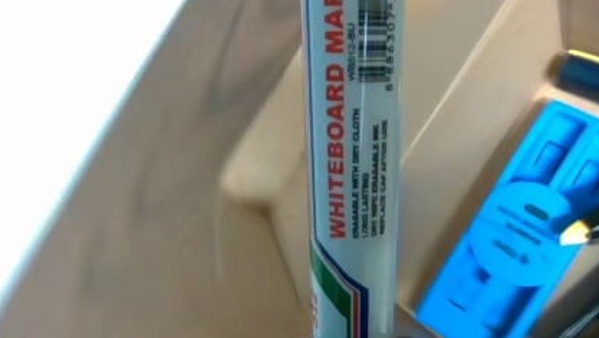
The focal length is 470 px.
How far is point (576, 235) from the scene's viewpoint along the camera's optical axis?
0.687 feet

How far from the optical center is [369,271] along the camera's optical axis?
0.07m

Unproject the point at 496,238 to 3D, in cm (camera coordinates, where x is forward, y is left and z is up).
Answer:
(23.3, -10.3, -3.6)

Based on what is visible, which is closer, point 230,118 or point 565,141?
point 565,141

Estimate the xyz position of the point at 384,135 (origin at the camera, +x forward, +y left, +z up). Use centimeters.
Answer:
(6.9, -1.3, 0.5)

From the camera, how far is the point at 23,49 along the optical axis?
1.311 ft

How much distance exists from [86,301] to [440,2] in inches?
14.85

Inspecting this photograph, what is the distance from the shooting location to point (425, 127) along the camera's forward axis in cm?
19.8

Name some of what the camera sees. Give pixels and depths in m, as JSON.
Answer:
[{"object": "smooth white cylindrical whiteboard marker", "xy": [351, 157], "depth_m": 0.069}]

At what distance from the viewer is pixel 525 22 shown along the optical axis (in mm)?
211

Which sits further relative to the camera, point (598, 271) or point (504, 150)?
point (504, 150)

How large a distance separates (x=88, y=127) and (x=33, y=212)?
0.324 ft

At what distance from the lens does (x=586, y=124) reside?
23.1 centimetres

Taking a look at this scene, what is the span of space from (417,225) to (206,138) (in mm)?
207

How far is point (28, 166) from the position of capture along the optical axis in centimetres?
44.3

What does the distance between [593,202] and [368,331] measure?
0.19 m

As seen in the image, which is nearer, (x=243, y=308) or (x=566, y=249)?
(x=566, y=249)

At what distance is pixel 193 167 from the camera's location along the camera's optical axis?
0.40 meters
